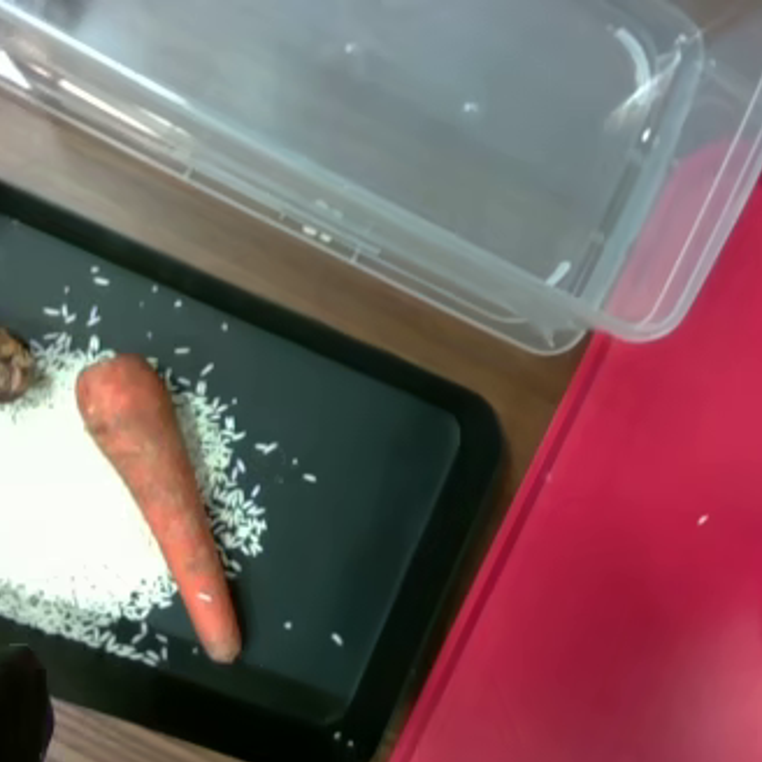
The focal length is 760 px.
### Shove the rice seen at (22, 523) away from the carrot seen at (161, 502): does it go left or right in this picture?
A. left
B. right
A. left

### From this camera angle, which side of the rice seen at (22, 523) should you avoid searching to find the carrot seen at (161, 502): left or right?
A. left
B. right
A. left

